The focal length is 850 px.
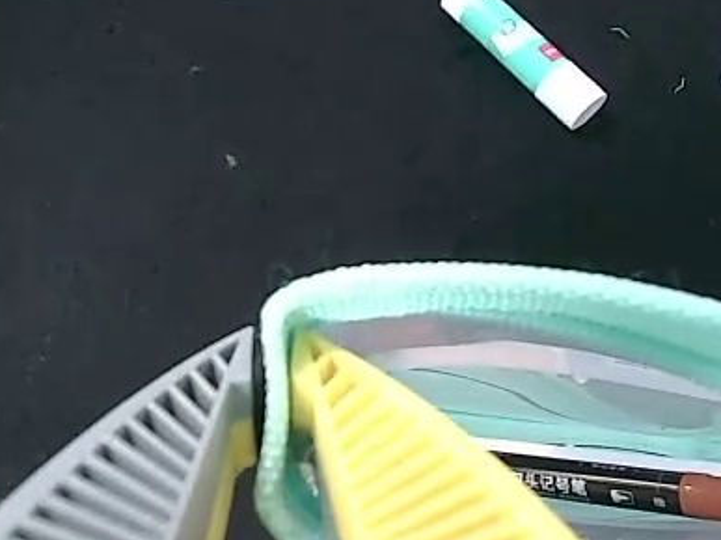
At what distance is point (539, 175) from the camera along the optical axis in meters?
0.295

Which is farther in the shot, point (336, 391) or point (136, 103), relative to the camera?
point (136, 103)

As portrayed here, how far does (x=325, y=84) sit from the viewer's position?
297 mm

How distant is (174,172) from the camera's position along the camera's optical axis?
0.290 metres

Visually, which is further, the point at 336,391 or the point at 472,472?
the point at 336,391

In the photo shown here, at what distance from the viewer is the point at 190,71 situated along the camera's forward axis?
0.296 m

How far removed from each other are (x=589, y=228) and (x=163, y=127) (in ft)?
0.497

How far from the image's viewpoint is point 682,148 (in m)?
0.298

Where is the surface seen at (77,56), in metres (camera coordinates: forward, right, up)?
(0.295, -0.101, 0.076)

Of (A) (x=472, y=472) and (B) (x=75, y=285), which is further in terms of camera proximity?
(B) (x=75, y=285)

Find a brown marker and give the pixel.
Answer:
(651, 492)

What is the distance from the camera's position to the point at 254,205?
0.289 metres

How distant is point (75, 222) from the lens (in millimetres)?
286

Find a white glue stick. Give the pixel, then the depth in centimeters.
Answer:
(522, 49), 29.5 centimeters

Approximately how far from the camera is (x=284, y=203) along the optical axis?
0.290 metres

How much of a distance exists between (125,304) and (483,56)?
0.152 m

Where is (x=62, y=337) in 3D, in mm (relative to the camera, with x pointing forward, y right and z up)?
(280, -99, -23)

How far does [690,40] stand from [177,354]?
0.210 m
